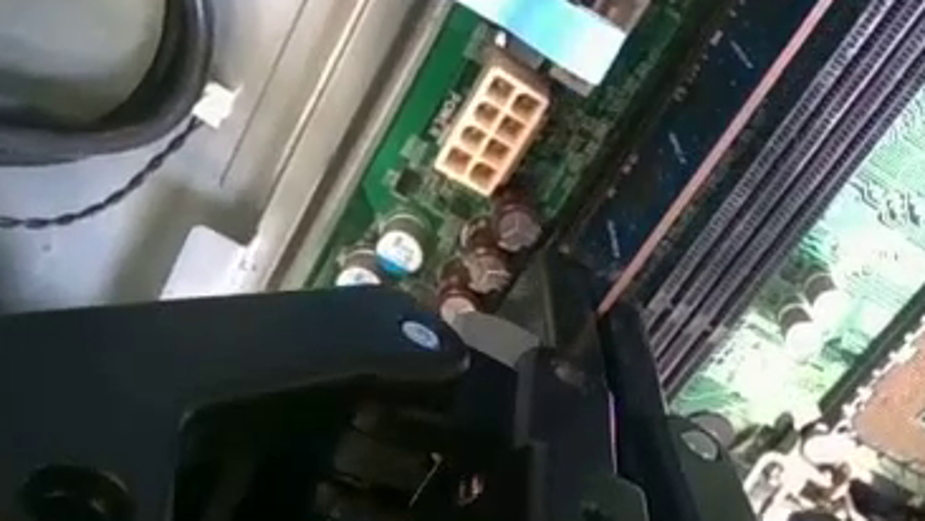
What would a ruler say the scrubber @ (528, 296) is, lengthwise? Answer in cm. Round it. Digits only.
no scrubber in view
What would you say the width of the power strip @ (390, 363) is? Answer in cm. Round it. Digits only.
no power strip in view
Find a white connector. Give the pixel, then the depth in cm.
(491, 130), 15 centimeters
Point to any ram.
(741, 99)
